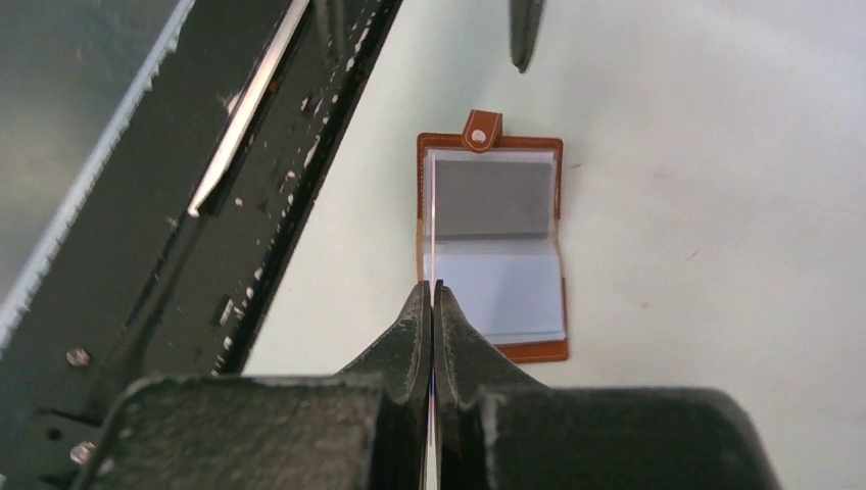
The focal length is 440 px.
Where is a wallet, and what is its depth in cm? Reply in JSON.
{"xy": [488, 173], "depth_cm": 29.7}
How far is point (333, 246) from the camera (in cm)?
29.6
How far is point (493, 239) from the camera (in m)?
0.303
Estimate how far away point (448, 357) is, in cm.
8.6
